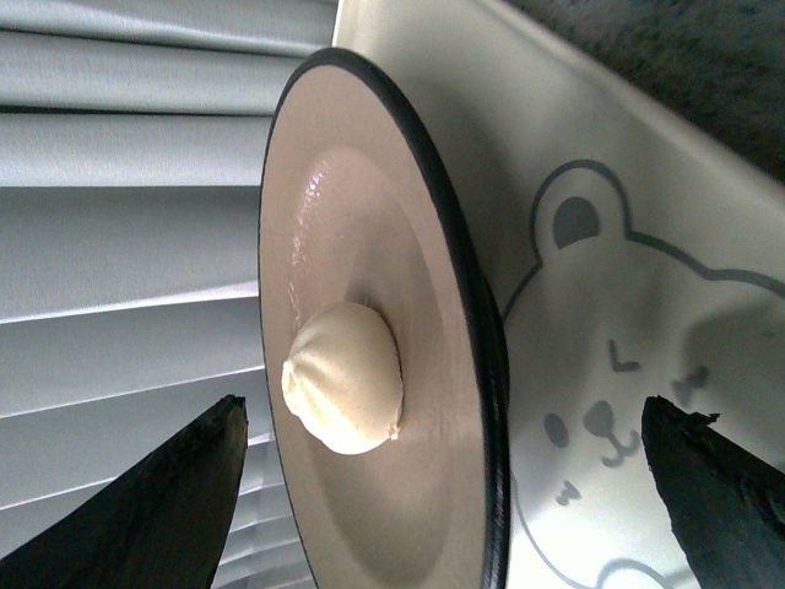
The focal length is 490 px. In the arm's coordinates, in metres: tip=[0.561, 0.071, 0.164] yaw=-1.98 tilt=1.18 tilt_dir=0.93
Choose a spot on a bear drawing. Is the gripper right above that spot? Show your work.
Bear drawing: pixel (613, 405)
Going straight down, the gripper lands at: (618, 370)
Offset right in the picture ≈ 0.000 m
Offset up in the picture ≈ -0.009 m
Picture right, in the arm's axes = (cos(yaw), sin(yaw)) = (cos(-1.98), sin(-1.98)) = (-0.398, -0.917)
Picture up, in the arm's axes = (-sin(yaw), cos(yaw)) = (0.917, -0.398)
Move = offset right × picture right + offset up × picture up = 0.000 × (-0.398, -0.917) + (-0.009) × (0.917, -0.398) = (-0.008, 0.004) m
Goal = tip + move = (0.561, 0.071) + (-0.008, 0.004) = (0.553, 0.075) m
Distance to move = √((-0.008)² + 0.004²) = 0.009 m
Lined up (within 0.02 m)? 0.009 < 0.02, so yes
